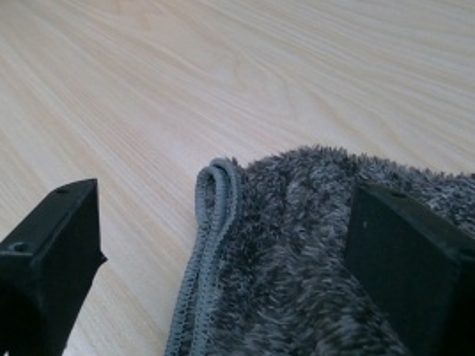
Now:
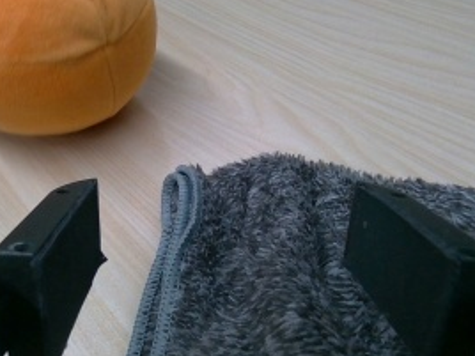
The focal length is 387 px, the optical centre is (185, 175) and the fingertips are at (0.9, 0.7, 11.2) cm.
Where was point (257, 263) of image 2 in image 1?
[303, 262]
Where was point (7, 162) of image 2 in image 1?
[35, 154]
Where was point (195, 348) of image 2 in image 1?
[238, 350]
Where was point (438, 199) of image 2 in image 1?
out of view
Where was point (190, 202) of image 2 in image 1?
[228, 197]
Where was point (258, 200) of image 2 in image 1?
[298, 195]
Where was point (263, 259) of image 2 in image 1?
[310, 258]
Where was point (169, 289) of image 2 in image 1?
[207, 288]
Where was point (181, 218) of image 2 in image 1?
[219, 214]
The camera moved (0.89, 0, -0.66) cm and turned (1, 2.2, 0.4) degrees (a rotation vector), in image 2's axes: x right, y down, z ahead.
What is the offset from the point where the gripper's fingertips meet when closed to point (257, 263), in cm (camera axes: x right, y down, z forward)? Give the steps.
Same point in image 1: (303, 262)
Lens distortion: small
With the camera's turn undone = (303, 262) rotated by (-1, -2.2, -0.4) degrees = (288, 267)
Parallax in x = 288 - 257 = 31 px
Pixels from centre = 288 - 185 = 103 px
Depth = (focal length · move right - pixels from centre · move ahead) / parallax = (387 · 0.89 - 103 · (-0.66)) / 31 = (344.43 - (-67.98)) / 31 = 412.41 / 31 = 13.3 cm
Right of the camera = (x - centre x) · depth / focal length = (257 - 185) · 13.3 / 387 = 2.5 cm
Down from the camera = (y - centre y) · depth / focal length = (263 - 175) · 13.3 / 387 = 3.0 cm
From the fingertips = (right, down, depth) - fingertips = (2.5, 3.0, 13.3) - (0.9, 0.7, 11.2) = (1.6, 2.3, 2.1) cm
Between the fingers? no
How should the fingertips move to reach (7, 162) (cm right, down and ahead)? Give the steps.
Same point in image 1: (35, 154)
Lens distortion: small, but the shift is too small to rely on once the turn is undone
Estimated depth ≈ 21.8 cm
Right of the camera = (x - centre x) · depth / focal length = (7 - 185) · 21.8 / 387 = -10.0 cm
Down from the camera = (y - centre y) · depth / focal length = (162 - 175) · 21.8 / 387 = -0.7 cm
From the fingertips = (right, down, depth) - fingertips = (-10.0, -0.7, 21.8) - (0.9, 0.7, 11.2) = (-10.9, -1.4, 10.6) cm
Between the fingers? no
